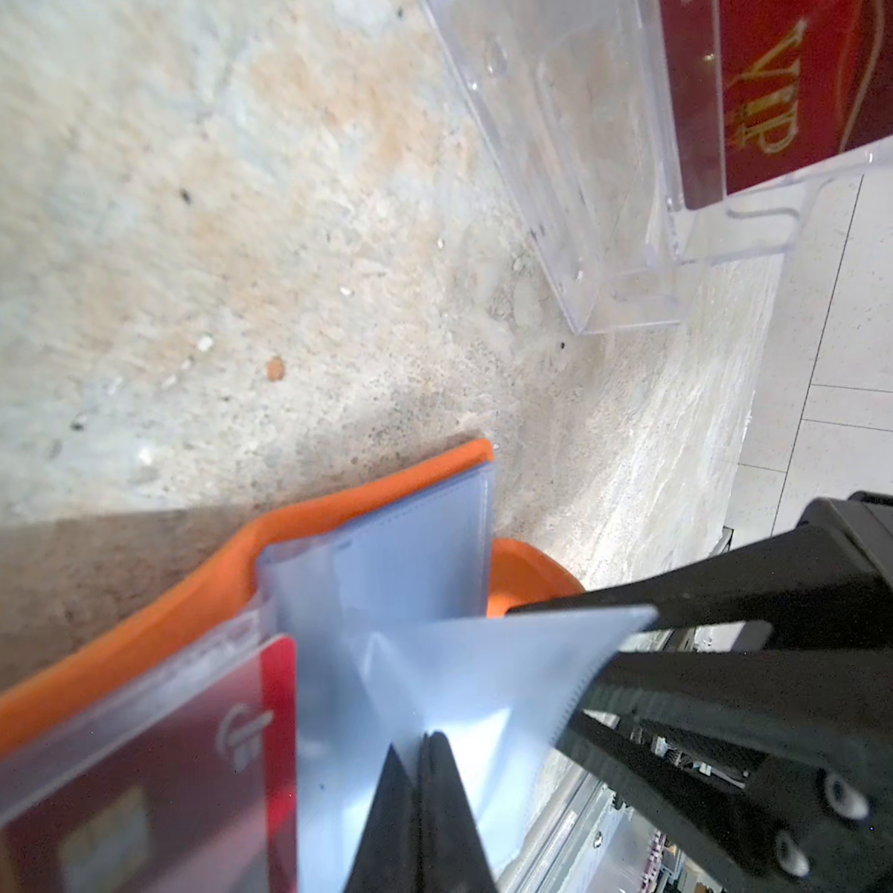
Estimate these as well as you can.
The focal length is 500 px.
- What left-right and up-down translation of the end effector aligns it with the red credit card at (837, 72), leaving depth alone (cm)? No need to be exact.
= right by 10, up by 11
- Camera-to-red credit card at (837, 72) range (cm)? No need to be exact. Number only.
= 11
